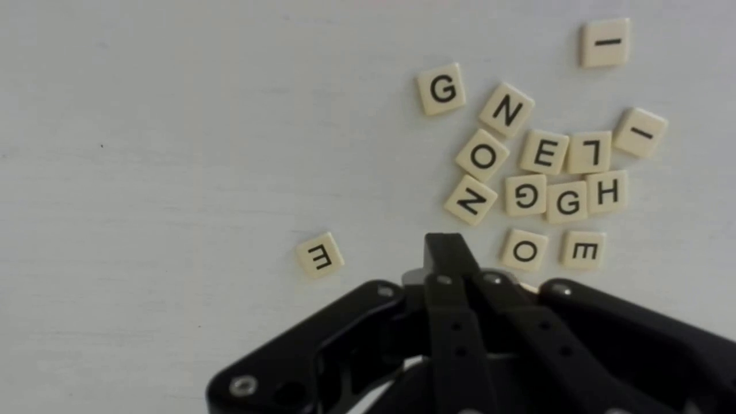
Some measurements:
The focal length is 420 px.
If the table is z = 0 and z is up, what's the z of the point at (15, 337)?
0mm
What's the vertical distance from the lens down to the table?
196mm
